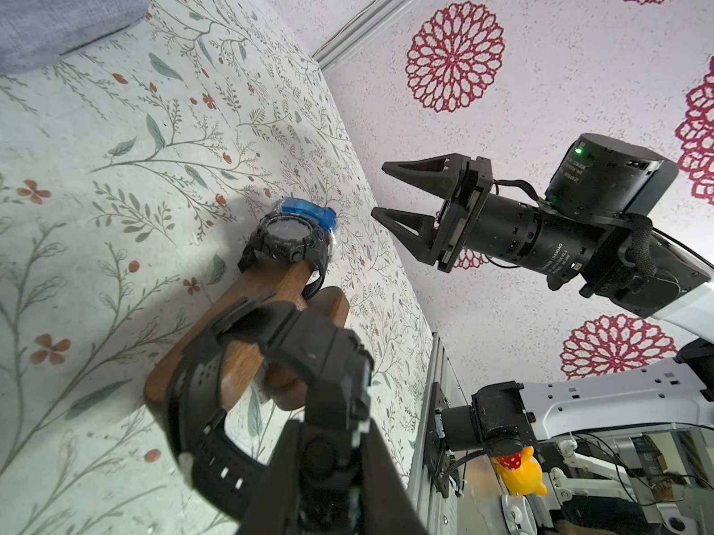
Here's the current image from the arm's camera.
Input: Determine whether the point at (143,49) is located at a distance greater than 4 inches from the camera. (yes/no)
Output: yes
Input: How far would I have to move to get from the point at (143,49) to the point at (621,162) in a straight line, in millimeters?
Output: Around 380 millimeters, point to point.
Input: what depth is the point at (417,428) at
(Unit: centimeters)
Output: The point at (417,428) sits about 46.2 centimeters away.
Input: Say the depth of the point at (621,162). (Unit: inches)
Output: The point at (621,162) sits about 9.7 inches away.
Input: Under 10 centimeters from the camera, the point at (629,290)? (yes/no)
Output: no
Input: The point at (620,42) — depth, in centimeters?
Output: Estimated at 62.3 centimeters.
